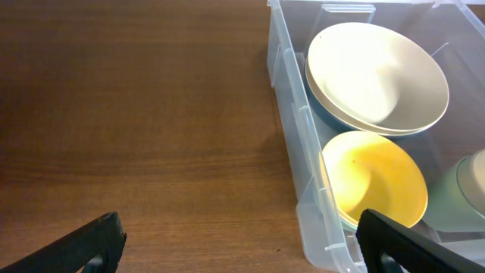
The Euclidean distance from the gripper fingertips to the large bowl @ (377, 76) is 16 inches.
Right now, the yellow bowl @ (377, 183) is 11 inches from the gripper tips.
